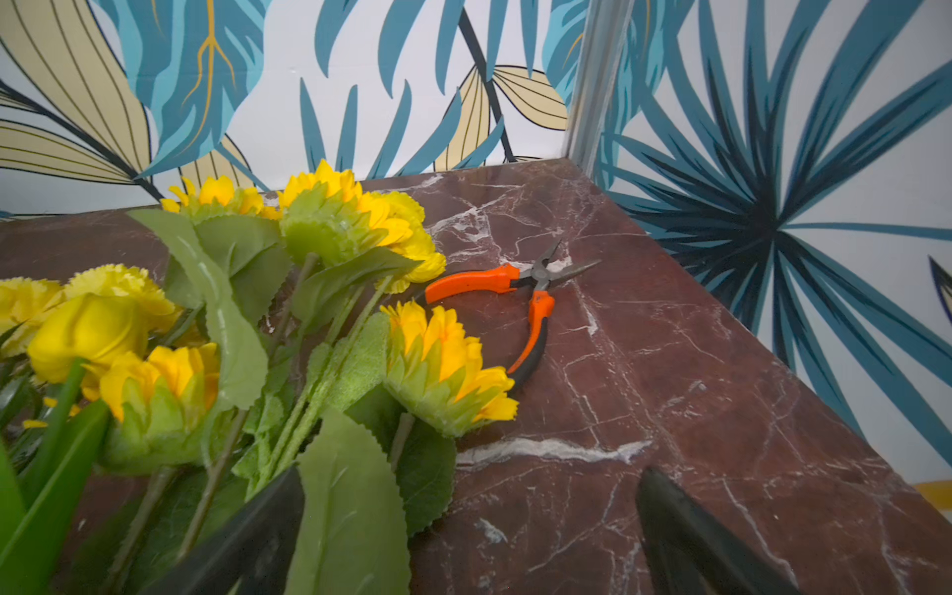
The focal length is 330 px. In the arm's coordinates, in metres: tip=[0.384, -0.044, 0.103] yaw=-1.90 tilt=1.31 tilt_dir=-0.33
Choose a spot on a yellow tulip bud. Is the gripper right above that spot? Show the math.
Yellow tulip bud: pixel (94, 327)
Where the gripper would land: (467, 567)
Offset right in the picture: about -0.167 m
Offset up in the picture: about 0.062 m
Picture right, in the arm's axes = (cos(yaw), sin(yaw)) = (cos(-1.90), sin(-1.90)) = (-0.323, -0.946)
Picture up, in the arm's axes = (-sin(yaw), cos(yaw)) = (0.946, -0.323)
Move = offset right * picture right + offset up * picture up = -0.167 * (-0.323, -0.946) + 0.062 * (0.946, -0.323) = (0.113, 0.138) m
Goal = tip + move = (0.384, -0.044) + (0.113, 0.138) = (0.497, 0.094) m
Length of the move = sqrt(0.113^2 + 0.138^2) = 0.178 m
Lined up (within 0.02 m)? 0.178 >= 0.02, so no
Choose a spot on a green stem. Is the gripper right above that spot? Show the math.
Green stem: pixel (163, 476)
Where the gripper would land: (467, 567)
Offset right in the picture: about -0.140 m
Offset up in the picture: about 0.024 m
Picture right, in the arm's axes = (cos(yaw), sin(yaw)) = (cos(-1.90), sin(-1.90)) = (-0.323, -0.946)
Picture up, in the arm's axes = (-sin(yaw), cos(yaw)) = (0.946, -0.323)
Move = offset right * picture right + offset up * picture up = -0.140 * (-0.323, -0.946) + 0.024 * (0.946, -0.323) = (0.068, 0.125) m
Goal = tip + move = (0.384, -0.044) + (0.068, 0.125) = (0.452, 0.081) m
Length of the move = sqrt(0.068^2 + 0.125^2) = 0.142 m
Lined up (within 0.02 m)? 0.142 >= 0.02, so no
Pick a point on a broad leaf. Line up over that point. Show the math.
Broad leaf: pixel (233, 331)
Where the gripper would land: (467, 567)
Offset right in the picture: about -0.103 m
Offset up in the picture: about 0.059 m
Picture right, in the arm's axes = (cos(yaw), sin(yaw)) = (cos(-1.90), sin(-1.90)) = (-0.323, -0.946)
Picture up, in the arm's axes = (-sin(yaw), cos(yaw)) = (0.946, -0.323)
Move = offset right * picture right + offset up * picture up = -0.103 * (-0.323, -0.946) + 0.059 * (0.946, -0.323) = (0.089, 0.078) m
Goal = tip + move = (0.384, -0.044) + (0.089, 0.078) = (0.473, 0.034) m
Length of the move = sqrt(0.089^2 + 0.078^2) = 0.118 m
Lined up before the move (within 0.02 m)? 0.118 >= 0.02, so no
